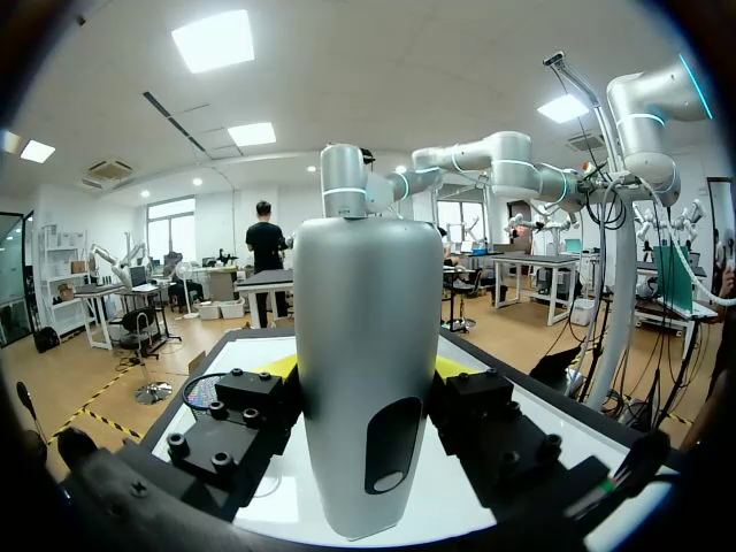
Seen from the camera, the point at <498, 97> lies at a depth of 1.96 metres.
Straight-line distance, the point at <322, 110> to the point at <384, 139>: 1.29 metres.
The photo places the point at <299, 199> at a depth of 5.04 metres.
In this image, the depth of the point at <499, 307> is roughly 3.21 metres.
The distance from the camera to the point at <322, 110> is 2.44 metres.
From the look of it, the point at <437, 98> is 2.20 metres from the camera.
